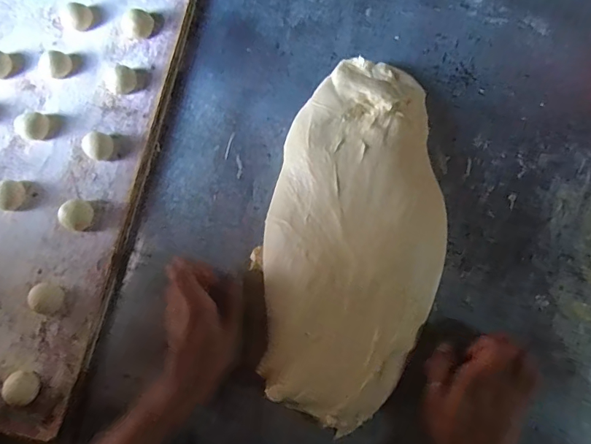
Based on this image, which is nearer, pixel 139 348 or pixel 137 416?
pixel 137 416

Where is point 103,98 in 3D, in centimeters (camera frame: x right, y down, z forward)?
(-22.7, -14.5, 51.4)

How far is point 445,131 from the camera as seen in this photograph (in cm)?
49.4

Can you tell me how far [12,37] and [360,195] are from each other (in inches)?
18.90

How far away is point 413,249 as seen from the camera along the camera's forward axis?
0.426 meters

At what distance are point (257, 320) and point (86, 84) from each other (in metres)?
0.346

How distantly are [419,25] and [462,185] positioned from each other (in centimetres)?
20.6

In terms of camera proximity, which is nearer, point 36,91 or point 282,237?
point 282,237

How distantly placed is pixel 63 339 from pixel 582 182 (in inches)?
22.93

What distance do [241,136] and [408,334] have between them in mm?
288

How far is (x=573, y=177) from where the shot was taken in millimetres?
470

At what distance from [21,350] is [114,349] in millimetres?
96

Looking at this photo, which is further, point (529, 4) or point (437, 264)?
point (529, 4)

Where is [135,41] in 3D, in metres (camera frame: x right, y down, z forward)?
(-0.194, -0.219, 0.527)

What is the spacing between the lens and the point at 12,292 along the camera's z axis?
47.5cm

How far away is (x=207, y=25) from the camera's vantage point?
54.5cm

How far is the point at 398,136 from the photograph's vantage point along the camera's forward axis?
1.473 ft

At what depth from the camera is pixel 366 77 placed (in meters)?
0.485

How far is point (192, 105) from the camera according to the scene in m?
0.519

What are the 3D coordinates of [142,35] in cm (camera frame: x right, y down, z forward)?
(-18.6, -22.6, 52.8)

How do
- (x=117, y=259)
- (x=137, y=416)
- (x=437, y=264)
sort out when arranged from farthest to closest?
(x=117, y=259), (x=437, y=264), (x=137, y=416)

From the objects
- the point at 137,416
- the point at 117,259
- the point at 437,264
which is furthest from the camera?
the point at 117,259

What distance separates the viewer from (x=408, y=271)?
0.426 m
